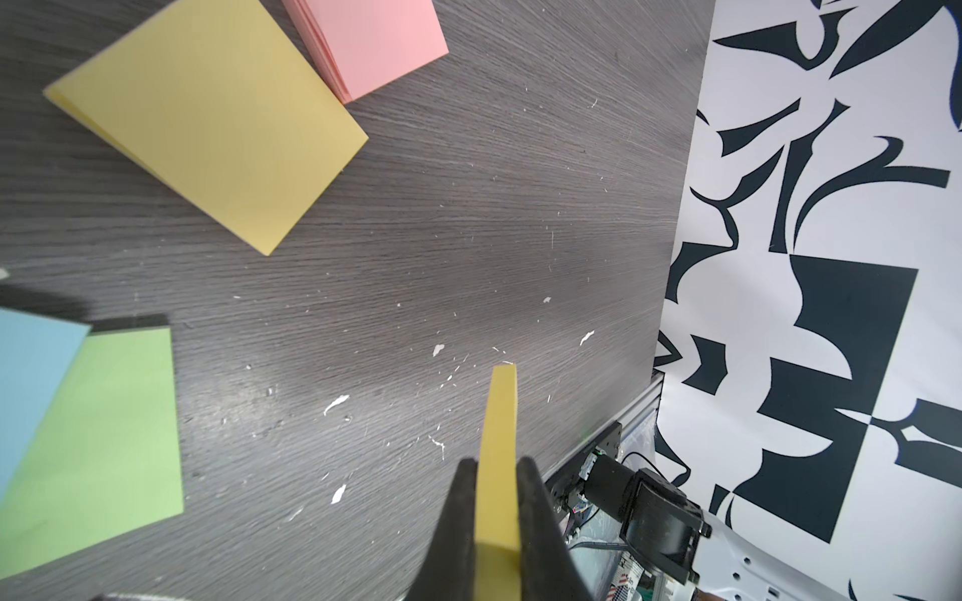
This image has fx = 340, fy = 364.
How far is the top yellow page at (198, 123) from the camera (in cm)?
13.0
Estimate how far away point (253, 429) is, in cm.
17.1
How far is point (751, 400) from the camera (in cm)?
60.6
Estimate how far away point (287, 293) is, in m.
0.17
